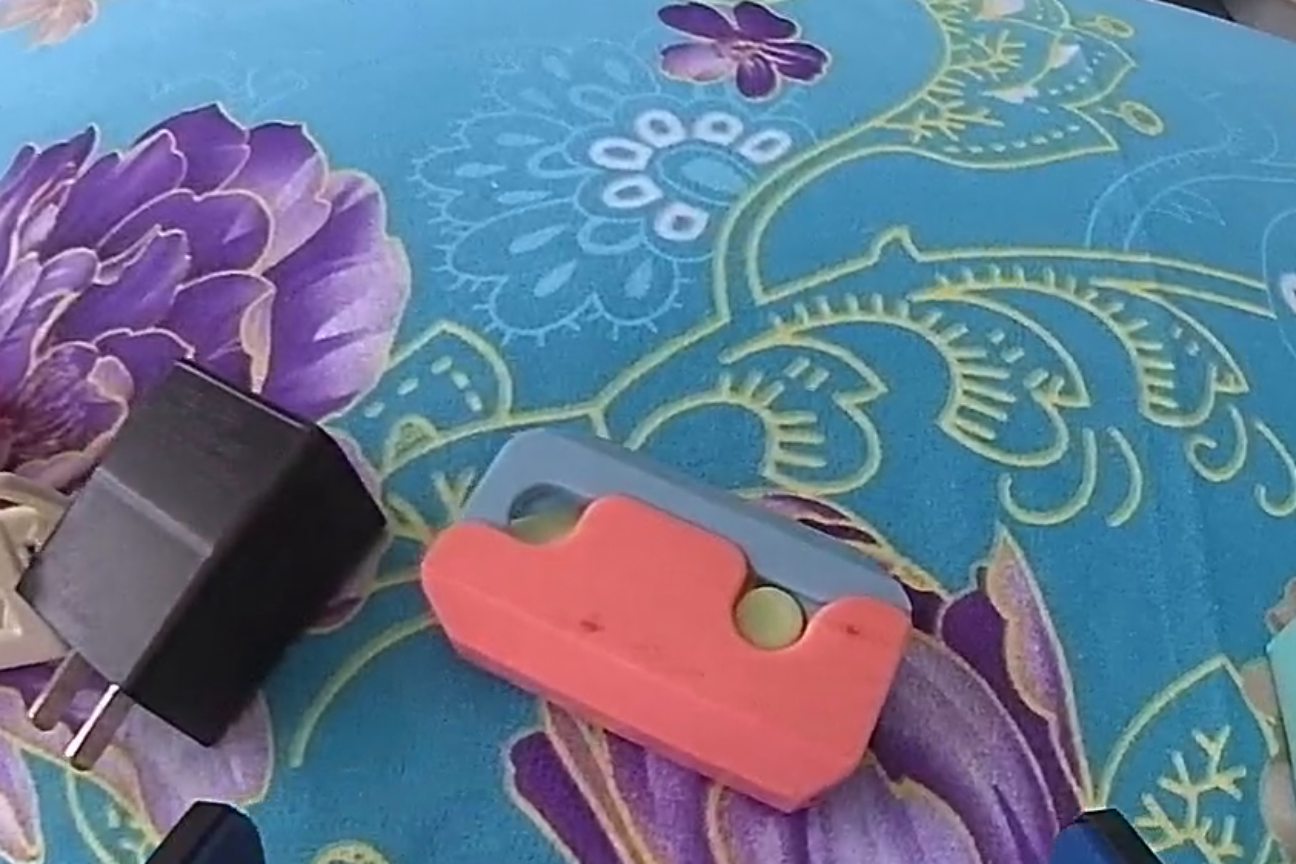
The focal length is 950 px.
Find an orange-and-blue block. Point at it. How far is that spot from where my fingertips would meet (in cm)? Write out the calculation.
Where the fingertips would meet: at (646, 781), depth ≈ 13.1 cm
Orange-and-blue block: at (671, 644), depth ≈ 13.2 cm
Forward = object depth − fingertip depth = 13.2 − 13.1 = 0.1 cm
Right of the fingertips ≈ 0.3 cm
Down from the fingertips ≈ -1.9 cm
Distance = √(forward² + right² + down²) = √(0.1² + 0.3² + (-1.9)²) = 1.9 cm
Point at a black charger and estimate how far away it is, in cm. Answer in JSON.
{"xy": [209, 568], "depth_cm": 12.8}
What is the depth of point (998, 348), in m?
0.179
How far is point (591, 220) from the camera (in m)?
0.194
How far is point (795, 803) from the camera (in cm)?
13.0
